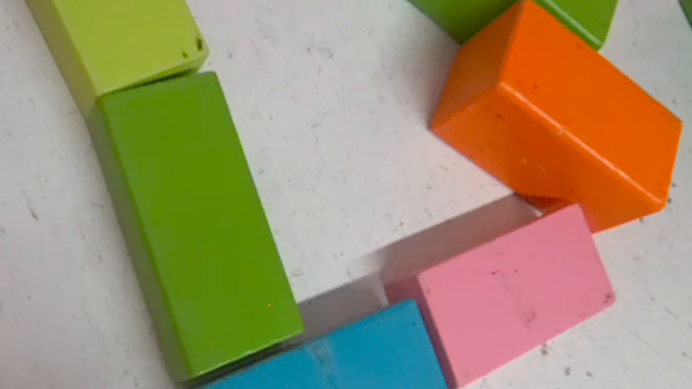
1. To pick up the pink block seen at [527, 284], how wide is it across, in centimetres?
~2.8 cm.
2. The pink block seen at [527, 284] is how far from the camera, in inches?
~7.4 in.
